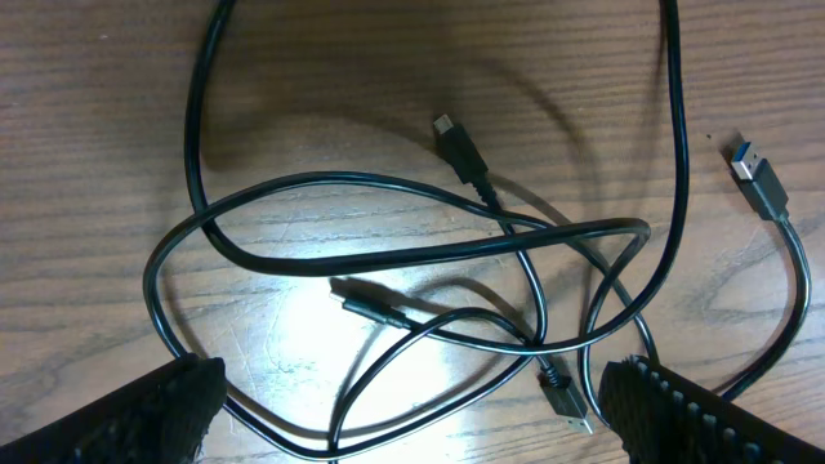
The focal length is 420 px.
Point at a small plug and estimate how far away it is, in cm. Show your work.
Pixel: (557, 384)
Edge pixels: (553, 409), (579, 393)
Size in the image = √((579 - 553)² + (409 - 393)²) = 31 px
True size ≈ 1.5 cm
Distance = focal length · true size / size in the image = 420 · 1.5 / 31 = 20.3 cm
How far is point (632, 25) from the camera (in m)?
0.165
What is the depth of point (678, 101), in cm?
17.2
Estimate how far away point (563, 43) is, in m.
0.162
